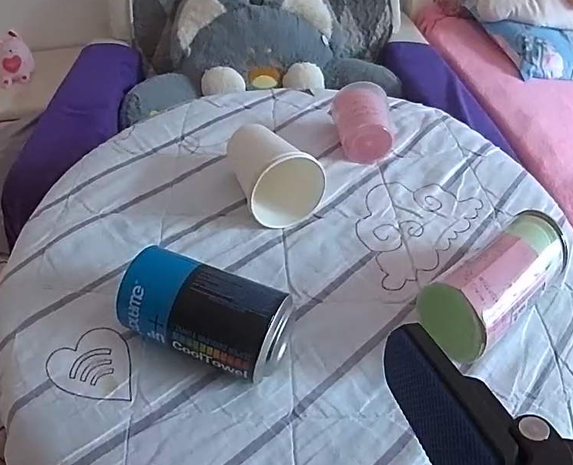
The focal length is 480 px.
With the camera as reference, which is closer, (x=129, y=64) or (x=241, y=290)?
(x=241, y=290)

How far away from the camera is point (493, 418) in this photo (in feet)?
0.27

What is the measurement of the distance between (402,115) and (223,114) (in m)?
0.23

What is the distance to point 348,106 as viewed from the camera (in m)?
0.50

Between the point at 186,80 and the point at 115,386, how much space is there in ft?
2.82

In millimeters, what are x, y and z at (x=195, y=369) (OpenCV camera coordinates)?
(-63, 100, 330)

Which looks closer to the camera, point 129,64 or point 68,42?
point 129,64

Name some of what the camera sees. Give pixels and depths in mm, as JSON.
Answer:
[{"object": "grey plush cat", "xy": [258, 41], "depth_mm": 1008}]

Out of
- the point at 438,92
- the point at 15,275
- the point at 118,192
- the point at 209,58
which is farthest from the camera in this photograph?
the point at 209,58

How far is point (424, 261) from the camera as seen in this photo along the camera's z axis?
1.361 ft

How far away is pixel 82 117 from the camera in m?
0.85

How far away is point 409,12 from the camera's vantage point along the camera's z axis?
1288 millimetres

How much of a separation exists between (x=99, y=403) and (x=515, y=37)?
48.29 inches

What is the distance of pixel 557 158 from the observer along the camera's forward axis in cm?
80.6

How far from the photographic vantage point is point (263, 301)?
1.003 feet

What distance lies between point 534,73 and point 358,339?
987 mm

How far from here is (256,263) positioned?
40.6cm

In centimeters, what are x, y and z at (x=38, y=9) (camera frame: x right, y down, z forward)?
(-75.1, -70.0, 121.4)
